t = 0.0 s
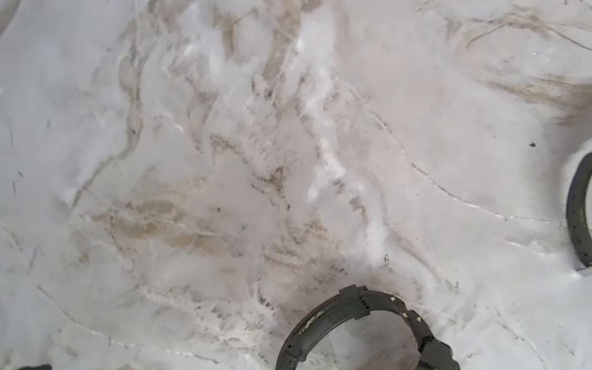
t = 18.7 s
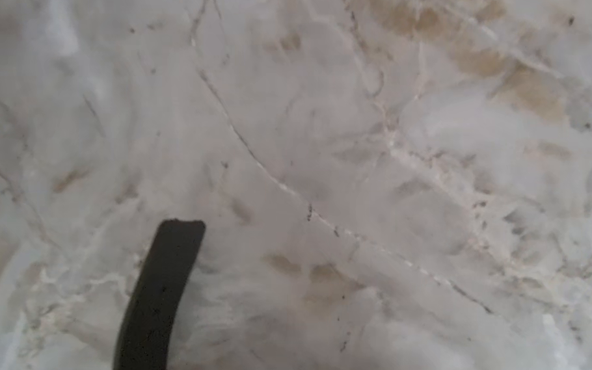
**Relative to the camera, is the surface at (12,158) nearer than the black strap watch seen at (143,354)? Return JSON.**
{"result": false}

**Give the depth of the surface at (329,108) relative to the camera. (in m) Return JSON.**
{"result_m": 0.125}

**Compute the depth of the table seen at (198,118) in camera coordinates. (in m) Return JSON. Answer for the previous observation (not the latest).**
{"result_m": 0.255}

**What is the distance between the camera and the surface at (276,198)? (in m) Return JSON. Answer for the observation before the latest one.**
{"result_m": 0.235}

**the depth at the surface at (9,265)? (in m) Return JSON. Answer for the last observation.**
{"result_m": 0.137}

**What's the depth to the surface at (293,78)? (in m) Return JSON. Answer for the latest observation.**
{"result_m": 0.127}

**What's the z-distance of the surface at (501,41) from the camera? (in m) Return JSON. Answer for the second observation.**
{"result_m": 0.118}

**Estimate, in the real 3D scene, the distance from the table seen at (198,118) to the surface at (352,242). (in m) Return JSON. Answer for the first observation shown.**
{"result_m": 0.107}

